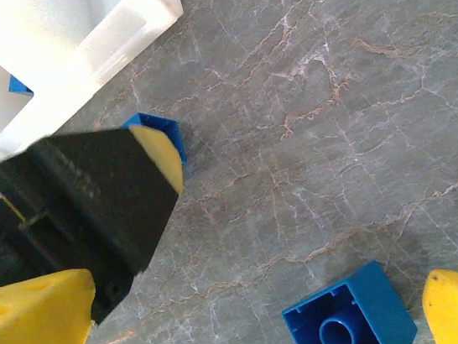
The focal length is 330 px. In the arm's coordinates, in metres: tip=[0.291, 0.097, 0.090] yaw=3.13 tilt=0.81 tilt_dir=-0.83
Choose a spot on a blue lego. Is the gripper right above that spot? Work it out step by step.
Blue lego: pixel (354, 324)
Spot straight below the gripper: (353, 250)
Gap right in the picture ≈ 0.012 m
Gap up in the picture ≈ -0.020 m
Picture right, in the arm's axes = (cos(yaw), sin(yaw)) = (cos(3.13), sin(3.13)) = (-1.000, 0.012)
Picture up, in the arm's axes = (-sin(yaw), cos(yaw)) = (-0.012, -1.000)
Move = gap right · picture right + gap up · picture up = 0.012 · (-1.000, 0.012) + (-0.020) · (-0.012, -1.000) = (-0.012, 0.020) m
New position = tip + move = (0.291, 0.097) + (-0.012, 0.020) = (0.279, 0.117) m
Length of the move = √((-0.012)² + 0.020²) = 0.023 m
Lined up (within 0.02 m)? 0.023 ≥ 0.02, so no
